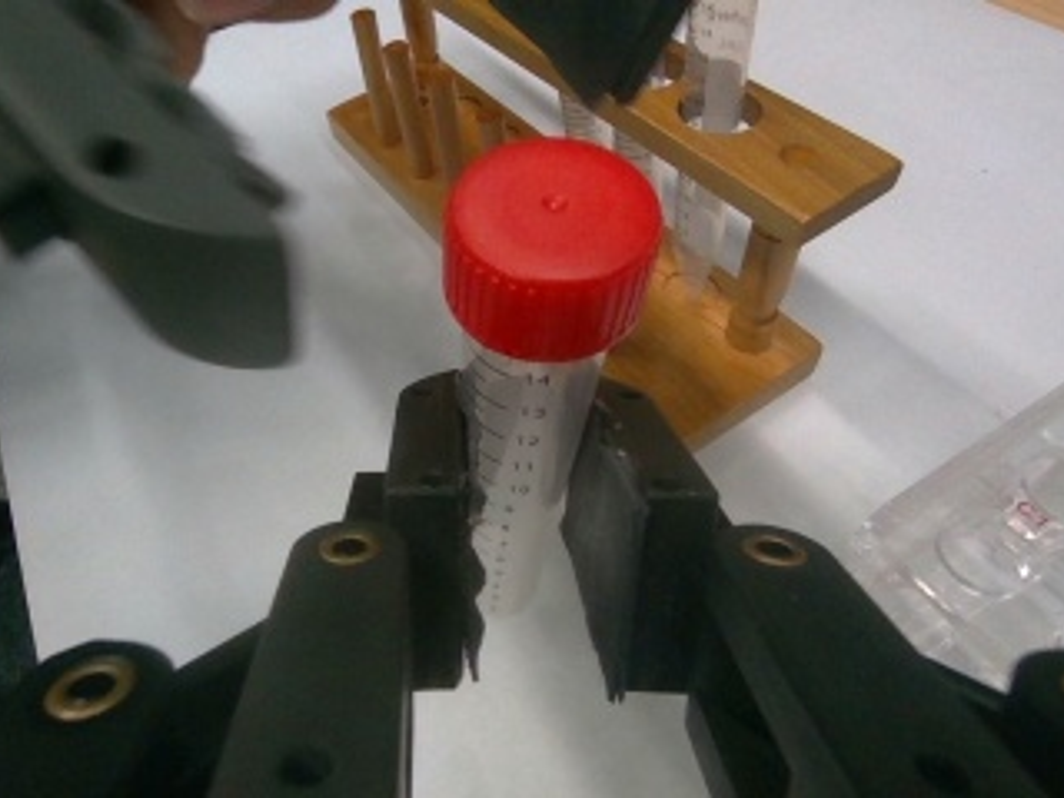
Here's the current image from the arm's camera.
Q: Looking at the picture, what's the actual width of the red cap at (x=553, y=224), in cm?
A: Somewhere near 1.6 centimeters.
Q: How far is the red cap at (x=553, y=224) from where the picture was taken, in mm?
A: Somewhere near 54 millimeters.
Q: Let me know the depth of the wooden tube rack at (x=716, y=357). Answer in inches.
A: The camera is 9.3 inches from the wooden tube rack at (x=716, y=357).
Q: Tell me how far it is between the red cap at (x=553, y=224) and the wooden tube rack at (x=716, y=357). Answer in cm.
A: I'd say 20.0 centimeters.
